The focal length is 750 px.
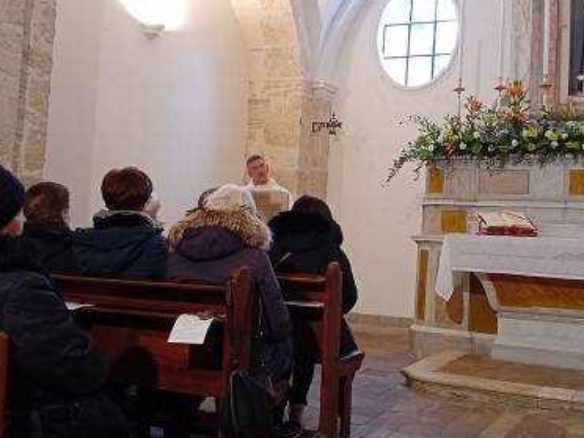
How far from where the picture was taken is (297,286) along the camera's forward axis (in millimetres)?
4245

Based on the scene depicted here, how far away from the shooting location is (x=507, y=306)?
22.7ft

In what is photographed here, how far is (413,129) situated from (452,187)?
10.2 ft

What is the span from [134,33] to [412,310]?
205 inches

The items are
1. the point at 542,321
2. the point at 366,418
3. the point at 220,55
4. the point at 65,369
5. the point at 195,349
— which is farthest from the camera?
the point at 220,55

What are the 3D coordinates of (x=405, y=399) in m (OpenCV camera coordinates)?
(0.87, 1.38, 5.76)

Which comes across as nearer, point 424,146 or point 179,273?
point 179,273

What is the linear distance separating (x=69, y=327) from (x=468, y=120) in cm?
599

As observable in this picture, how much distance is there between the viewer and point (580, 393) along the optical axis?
17.9 ft

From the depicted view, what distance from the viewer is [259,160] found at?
7.36m

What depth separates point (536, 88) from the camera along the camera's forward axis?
378 inches

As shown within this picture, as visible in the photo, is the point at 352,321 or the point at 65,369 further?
the point at 352,321

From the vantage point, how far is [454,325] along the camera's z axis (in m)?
7.39

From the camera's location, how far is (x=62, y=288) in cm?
371

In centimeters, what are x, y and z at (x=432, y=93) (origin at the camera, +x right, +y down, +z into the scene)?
(201, -179, 1059)

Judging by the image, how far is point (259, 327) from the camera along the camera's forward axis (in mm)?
3427

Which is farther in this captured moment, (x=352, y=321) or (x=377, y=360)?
(x=352, y=321)

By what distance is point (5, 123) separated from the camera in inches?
235

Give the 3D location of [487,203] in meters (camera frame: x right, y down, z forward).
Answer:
(1.99, -0.16, 7.54)

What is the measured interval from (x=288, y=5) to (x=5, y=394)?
856cm

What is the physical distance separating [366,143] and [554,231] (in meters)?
4.29

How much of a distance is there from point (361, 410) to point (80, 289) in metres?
2.57

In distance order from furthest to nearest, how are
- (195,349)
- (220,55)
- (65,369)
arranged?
(220,55), (195,349), (65,369)
